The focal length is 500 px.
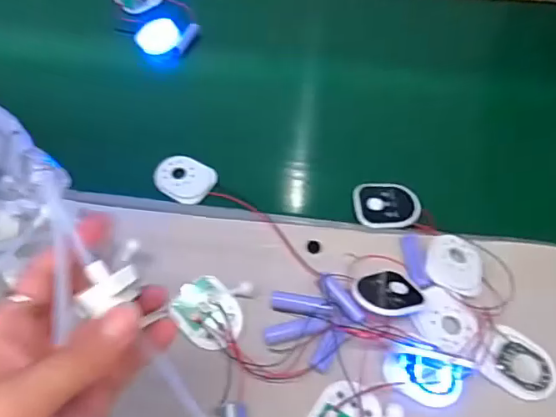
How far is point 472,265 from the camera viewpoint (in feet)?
1.50

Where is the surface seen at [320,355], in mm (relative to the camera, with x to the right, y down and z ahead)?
(33, 117, 400)

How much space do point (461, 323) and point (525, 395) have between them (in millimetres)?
68

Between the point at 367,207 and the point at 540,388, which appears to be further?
the point at 367,207

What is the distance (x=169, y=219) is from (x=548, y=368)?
326 mm

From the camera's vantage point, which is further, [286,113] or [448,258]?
[286,113]

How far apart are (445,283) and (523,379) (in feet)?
0.30

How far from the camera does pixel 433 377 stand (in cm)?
40.0

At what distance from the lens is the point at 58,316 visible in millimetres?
224

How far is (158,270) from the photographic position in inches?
16.45

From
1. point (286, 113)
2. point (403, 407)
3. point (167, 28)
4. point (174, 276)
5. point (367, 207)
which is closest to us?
point (403, 407)

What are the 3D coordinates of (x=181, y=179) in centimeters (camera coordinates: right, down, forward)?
(-9.7, -2.8, 49.1)

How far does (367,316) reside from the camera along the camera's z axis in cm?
40.7

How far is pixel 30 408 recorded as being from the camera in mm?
190

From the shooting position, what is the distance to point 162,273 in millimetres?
419

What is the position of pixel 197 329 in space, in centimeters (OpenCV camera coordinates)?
(-6.6, 9.8, 39.8)

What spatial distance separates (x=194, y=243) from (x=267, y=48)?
16.15 inches

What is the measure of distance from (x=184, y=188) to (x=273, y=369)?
195 mm

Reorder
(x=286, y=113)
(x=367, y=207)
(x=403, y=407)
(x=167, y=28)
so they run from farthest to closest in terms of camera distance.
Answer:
(x=286, y=113) > (x=167, y=28) > (x=367, y=207) > (x=403, y=407)

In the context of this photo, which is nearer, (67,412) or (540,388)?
(67,412)

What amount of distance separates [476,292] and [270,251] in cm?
17.8

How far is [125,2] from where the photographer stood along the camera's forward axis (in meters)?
0.66

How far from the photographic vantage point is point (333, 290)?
419 millimetres
